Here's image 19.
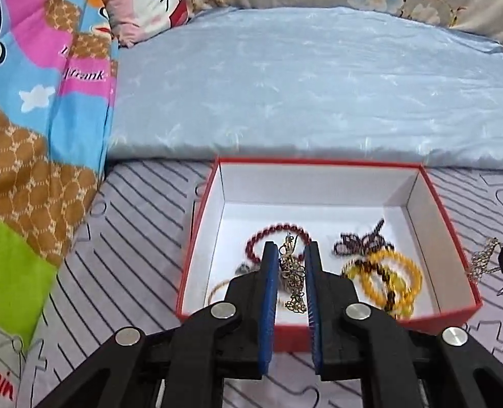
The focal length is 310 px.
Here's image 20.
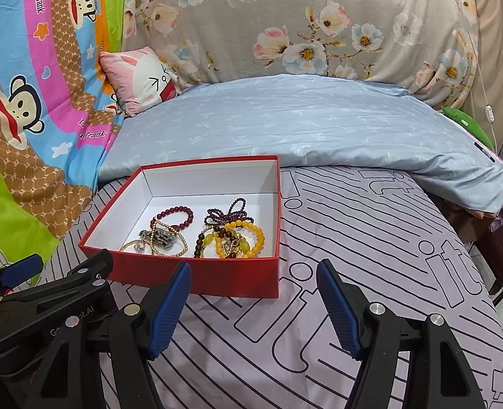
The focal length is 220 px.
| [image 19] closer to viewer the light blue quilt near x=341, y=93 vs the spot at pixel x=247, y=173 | the spot at pixel x=247, y=173 |
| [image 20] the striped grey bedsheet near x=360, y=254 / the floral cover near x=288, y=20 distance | 104.6 cm |
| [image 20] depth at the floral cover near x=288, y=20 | 75.8 cm |
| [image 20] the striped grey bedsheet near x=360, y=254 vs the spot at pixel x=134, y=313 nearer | the spot at pixel x=134, y=313 |
